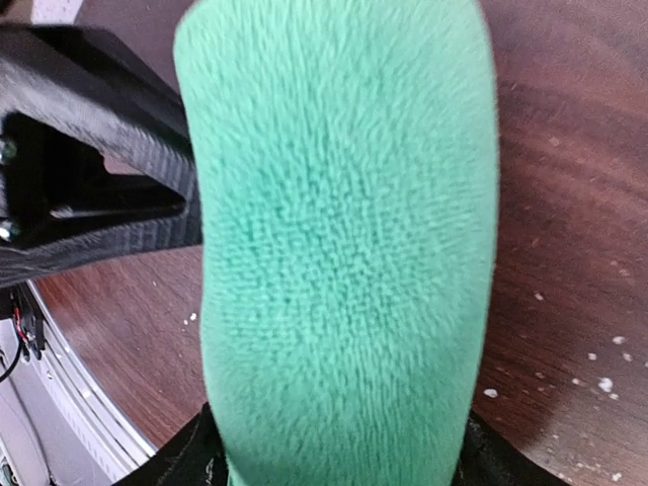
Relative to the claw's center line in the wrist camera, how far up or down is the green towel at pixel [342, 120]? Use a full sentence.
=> To line the gripper up with the green towel in its own frame, it must move 83 mm up.
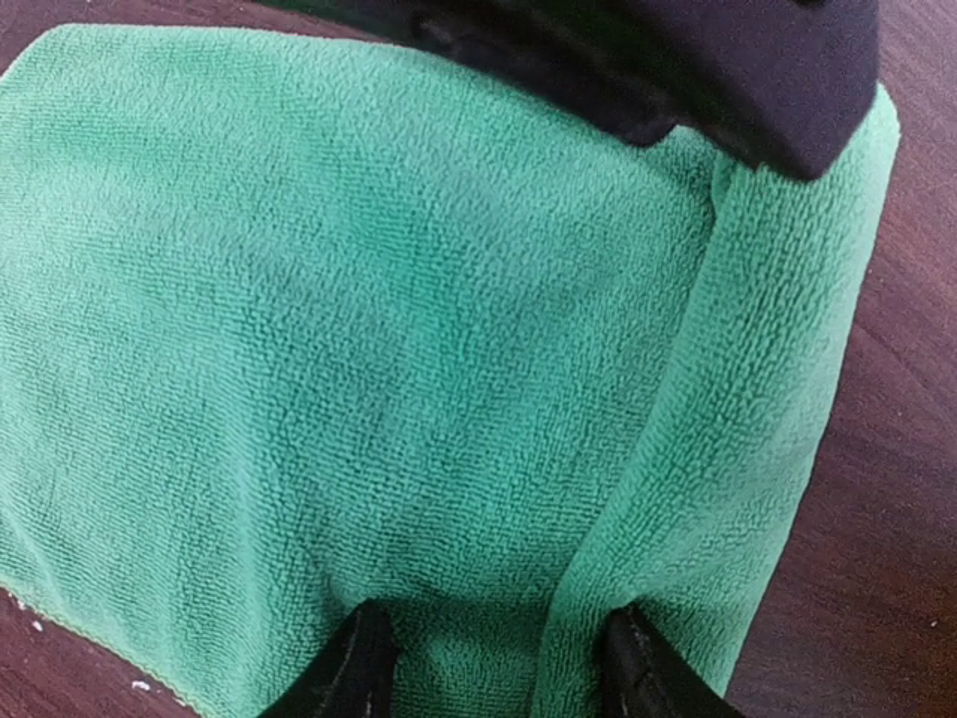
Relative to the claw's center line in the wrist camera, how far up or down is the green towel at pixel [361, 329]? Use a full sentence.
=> To line the gripper up with the green towel in its own frame, it must move 54 mm up.
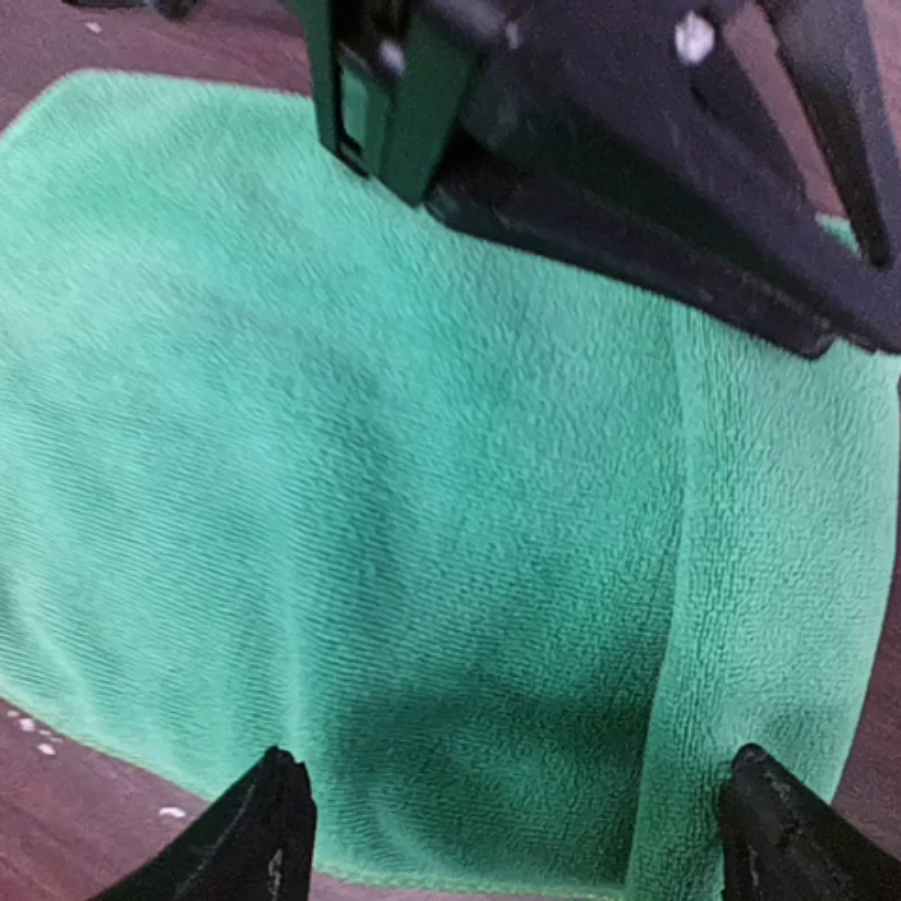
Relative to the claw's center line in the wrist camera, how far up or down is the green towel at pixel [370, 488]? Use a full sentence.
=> To line the gripper up with the green towel in its own frame, it must move 34 mm up.
